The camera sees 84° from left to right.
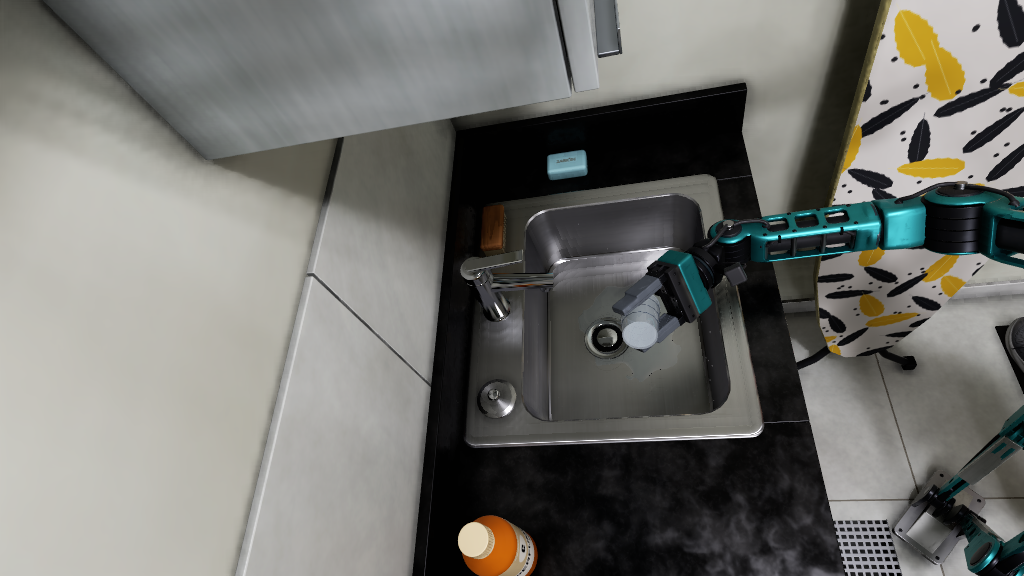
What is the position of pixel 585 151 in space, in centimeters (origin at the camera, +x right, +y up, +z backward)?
(15.0, 27.8, -117.1)

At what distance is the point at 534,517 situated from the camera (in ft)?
2.818

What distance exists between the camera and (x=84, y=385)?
0.361 metres

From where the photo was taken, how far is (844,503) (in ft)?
4.928

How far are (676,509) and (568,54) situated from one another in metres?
0.669

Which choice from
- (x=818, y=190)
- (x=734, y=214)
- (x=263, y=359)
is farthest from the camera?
(x=818, y=190)

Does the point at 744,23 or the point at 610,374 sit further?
the point at 610,374

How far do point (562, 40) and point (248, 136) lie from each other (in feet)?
0.839

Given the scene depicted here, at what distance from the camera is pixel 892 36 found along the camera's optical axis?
815 mm

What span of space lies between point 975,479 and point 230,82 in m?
1.596

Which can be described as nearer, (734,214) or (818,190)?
(734,214)

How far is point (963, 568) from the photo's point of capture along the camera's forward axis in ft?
4.519

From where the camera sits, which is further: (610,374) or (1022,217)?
(610,374)

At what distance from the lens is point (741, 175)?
3.490ft

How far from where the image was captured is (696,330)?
3.632 feet

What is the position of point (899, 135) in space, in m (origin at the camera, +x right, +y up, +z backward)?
(0.642, 0.253, -0.953)

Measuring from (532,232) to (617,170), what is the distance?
208 millimetres

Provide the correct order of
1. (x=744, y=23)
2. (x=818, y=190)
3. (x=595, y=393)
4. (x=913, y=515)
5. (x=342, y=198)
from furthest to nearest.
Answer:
(x=913, y=515)
(x=818, y=190)
(x=595, y=393)
(x=744, y=23)
(x=342, y=198)

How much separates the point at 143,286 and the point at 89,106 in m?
0.124

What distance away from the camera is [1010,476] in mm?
1443

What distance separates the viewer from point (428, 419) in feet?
2.833

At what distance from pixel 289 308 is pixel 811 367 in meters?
1.580

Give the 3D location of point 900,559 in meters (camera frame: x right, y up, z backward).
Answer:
(0.956, -0.668, -1.416)
